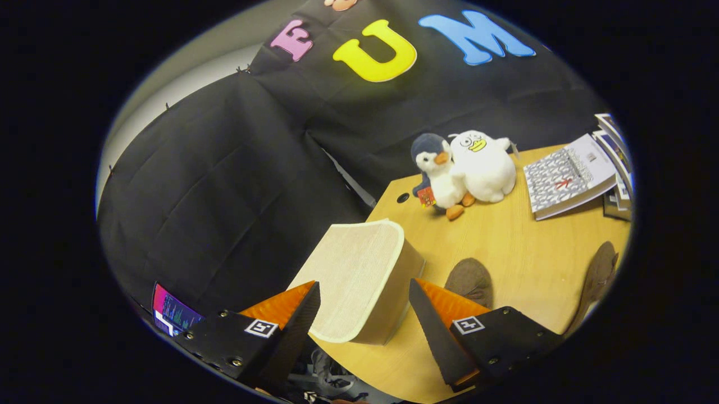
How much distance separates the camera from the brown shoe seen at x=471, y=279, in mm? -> Roughly 242 millimetres.
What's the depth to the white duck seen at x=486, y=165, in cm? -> Roughly 33.5 centimetres.
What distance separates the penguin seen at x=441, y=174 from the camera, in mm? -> Roughly 409 millimetres.
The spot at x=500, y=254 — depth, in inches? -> Roughly 11.3 inches.
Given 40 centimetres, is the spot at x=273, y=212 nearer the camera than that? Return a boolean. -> False
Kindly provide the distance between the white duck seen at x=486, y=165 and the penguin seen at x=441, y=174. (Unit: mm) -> Roughly 114 millimetres.
